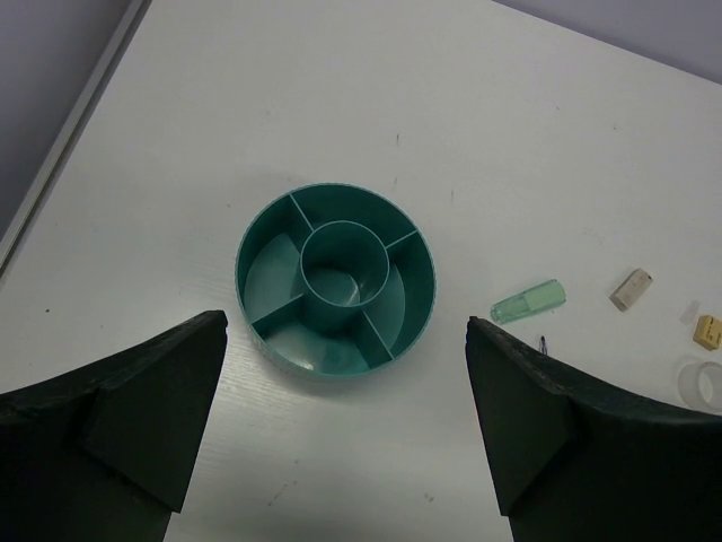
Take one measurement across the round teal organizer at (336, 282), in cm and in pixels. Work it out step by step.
Physical size ≈ 16.2 cm
Opposite edges: (335, 184), (335, 376)
Size in pixels = 376 − 184 = 192 px
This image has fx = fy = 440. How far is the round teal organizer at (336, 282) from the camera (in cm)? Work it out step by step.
Depth = focal length × physical size / size in pixels = 440 × 16.2 / 192 = 37.1 cm
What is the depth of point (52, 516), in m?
0.070
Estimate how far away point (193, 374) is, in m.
0.122
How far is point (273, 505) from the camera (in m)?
0.353
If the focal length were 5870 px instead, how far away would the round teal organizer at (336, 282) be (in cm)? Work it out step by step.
Depth = focal length × physical size / size in pixels = 5870 × 16.2 / 192 = 495.3 cm
